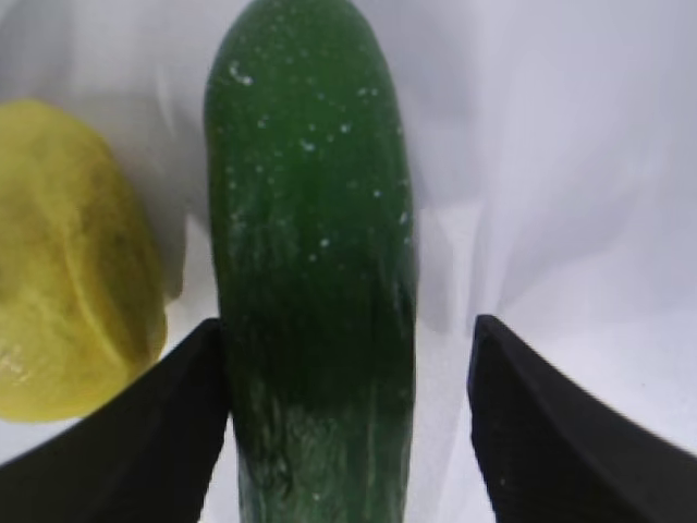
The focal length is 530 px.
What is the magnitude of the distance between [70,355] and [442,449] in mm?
97

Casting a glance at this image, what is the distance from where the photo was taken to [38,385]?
0.329 ft

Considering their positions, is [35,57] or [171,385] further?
[35,57]

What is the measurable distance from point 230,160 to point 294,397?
4.4 cm

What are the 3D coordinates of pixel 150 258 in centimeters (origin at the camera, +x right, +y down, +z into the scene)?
(-4.5, 0.4, 12.0)

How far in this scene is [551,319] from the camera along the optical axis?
0.431ft

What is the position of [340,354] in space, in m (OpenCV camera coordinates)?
(-0.002, 0.020, 0.096)

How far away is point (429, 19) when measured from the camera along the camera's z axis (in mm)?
114

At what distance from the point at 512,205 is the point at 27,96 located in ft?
0.392

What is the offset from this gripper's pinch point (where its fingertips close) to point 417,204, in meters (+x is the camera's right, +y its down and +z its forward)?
(0.017, -0.034, 0.006)

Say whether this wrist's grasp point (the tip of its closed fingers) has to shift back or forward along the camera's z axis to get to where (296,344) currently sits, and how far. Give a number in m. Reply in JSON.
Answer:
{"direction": "back", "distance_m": 0.027}

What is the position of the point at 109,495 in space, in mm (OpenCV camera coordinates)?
(-29, 30, 65)

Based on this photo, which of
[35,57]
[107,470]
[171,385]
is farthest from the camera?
[35,57]

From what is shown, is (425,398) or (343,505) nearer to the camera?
(343,505)

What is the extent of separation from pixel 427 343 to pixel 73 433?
8.5 centimetres

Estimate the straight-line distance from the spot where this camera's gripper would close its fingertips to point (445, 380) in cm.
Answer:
3.4

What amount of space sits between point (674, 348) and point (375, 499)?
0.265ft

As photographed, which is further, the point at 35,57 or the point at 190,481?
the point at 35,57

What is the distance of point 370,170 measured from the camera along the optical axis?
3.61 inches

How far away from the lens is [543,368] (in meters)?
0.095

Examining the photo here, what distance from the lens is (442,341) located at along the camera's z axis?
0.449 ft

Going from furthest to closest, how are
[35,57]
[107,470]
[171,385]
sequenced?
1. [35,57]
2. [171,385]
3. [107,470]

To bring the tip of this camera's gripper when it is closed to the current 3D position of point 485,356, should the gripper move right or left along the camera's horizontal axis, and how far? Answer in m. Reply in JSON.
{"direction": "right", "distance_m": 0.028}

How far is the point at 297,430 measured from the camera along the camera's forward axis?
0.324ft

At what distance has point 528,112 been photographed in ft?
0.386

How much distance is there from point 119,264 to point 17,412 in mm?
33

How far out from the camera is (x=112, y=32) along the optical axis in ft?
0.408
